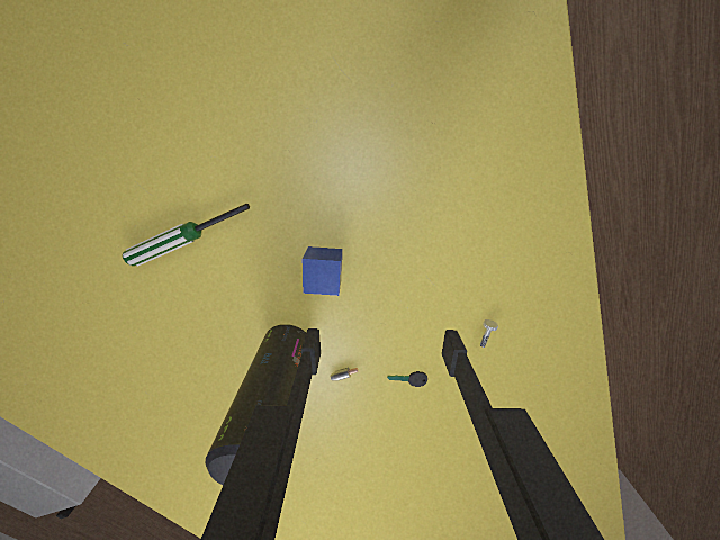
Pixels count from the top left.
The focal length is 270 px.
<question>Can you tell how far the can at (258, 389) is from the camera in cm?</question>
<answer>Maybe 21.6 cm.</answer>
<question>The key at (412, 378) vs the point at (396, 2), which is nearer the lens?</question>
<answer>The point at (396, 2) is closer.</answer>
<question>How far is the point at (683, 415) located from the plug at (343, 374) in cm?</question>
<answer>It's about 264.3 cm.</answer>
